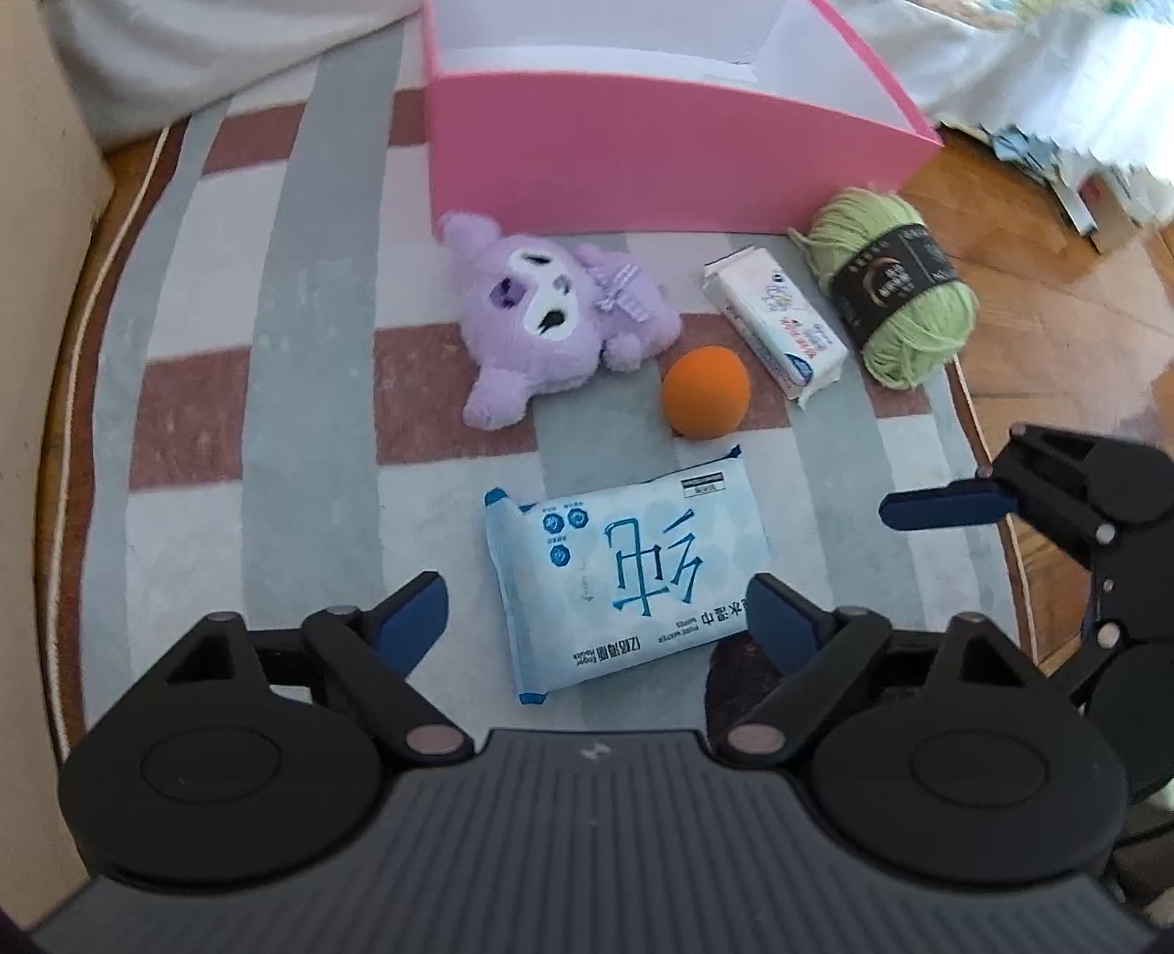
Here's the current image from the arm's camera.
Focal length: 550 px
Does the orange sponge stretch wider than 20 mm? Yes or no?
yes
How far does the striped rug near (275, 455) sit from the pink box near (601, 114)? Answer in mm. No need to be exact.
205 mm
